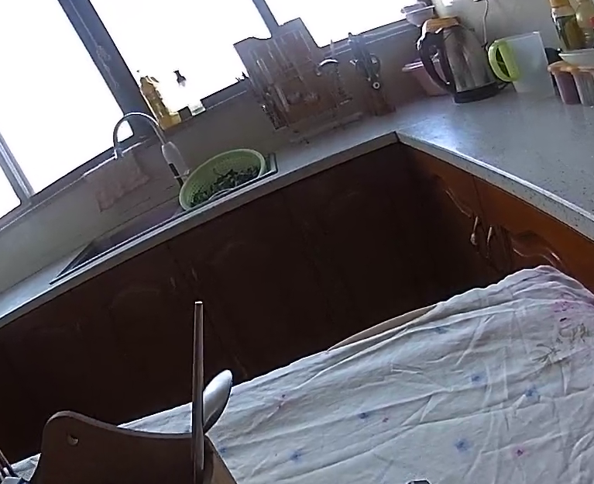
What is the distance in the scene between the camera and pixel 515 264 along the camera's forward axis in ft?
2.605

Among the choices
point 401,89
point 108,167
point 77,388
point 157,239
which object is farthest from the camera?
point 108,167

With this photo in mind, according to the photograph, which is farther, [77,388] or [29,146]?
[29,146]

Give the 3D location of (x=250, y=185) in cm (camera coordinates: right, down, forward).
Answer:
(-12.6, -15.9, 134.0)

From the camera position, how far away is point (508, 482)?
28.1 centimetres

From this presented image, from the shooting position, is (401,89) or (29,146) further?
(29,146)

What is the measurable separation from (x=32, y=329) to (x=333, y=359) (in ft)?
4.142

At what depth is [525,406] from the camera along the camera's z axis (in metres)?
0.338

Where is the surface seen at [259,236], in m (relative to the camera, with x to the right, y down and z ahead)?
(-0.103, -0.016, 1.342)

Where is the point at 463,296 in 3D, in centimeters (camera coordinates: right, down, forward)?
(18.6, 5.3, 50.7)

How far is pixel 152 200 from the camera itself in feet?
5.981

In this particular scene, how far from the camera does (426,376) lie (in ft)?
1.383

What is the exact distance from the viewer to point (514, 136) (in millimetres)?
828

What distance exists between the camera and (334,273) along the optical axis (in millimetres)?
1387

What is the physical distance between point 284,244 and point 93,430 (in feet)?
3.720

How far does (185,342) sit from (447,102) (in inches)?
43.60

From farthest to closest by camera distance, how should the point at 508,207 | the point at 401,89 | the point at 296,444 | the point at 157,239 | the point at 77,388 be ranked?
1. the point at 401,89
2. the point at 77,388
3. the point at 157,239
4. the point at 508,207
5. the point at 296,444

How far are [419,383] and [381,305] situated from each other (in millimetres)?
1016

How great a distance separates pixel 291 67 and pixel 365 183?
555mm

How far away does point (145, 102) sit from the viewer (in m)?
1.757

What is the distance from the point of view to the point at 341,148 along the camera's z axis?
4.334 feet

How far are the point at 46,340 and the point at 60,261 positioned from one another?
49.1 centimetres
